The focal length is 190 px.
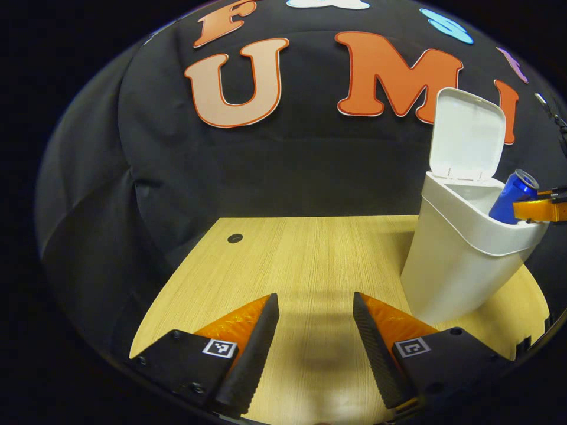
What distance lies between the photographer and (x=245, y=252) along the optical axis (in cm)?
55.3

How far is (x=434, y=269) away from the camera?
222mm

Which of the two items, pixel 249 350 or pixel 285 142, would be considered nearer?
pixel 249 350

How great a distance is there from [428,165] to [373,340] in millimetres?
578

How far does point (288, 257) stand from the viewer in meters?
0.516

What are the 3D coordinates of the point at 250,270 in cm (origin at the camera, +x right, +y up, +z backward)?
(-9.3, -17.7, -48.7)

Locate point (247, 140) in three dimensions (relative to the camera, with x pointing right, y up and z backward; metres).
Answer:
(-0.106, 0.230, -0.494)

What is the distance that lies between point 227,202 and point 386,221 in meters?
0.557

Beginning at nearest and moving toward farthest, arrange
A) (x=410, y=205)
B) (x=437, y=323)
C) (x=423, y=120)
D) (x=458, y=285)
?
(x=458, y=285), (x=437, y=323), (x=423, y=120), (x=410, y=205)

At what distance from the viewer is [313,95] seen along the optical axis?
0.380 metres

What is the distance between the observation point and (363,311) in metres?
0.106

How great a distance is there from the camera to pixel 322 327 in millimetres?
312

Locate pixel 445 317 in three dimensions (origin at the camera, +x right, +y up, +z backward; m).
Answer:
(0.282, -0.219, -0.191)

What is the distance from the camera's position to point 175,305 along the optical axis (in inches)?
14.69

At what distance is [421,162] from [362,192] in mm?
217

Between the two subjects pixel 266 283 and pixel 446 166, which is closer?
pixel 446 166

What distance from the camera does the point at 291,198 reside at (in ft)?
1.977

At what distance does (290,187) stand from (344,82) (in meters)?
0.380

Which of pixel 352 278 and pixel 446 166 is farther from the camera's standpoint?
pixel 352 278

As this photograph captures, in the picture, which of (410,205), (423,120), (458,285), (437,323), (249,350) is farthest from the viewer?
(410,205)

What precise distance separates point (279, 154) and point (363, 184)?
266 mm

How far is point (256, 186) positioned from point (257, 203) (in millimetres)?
75

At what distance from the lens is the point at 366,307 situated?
0.109 m
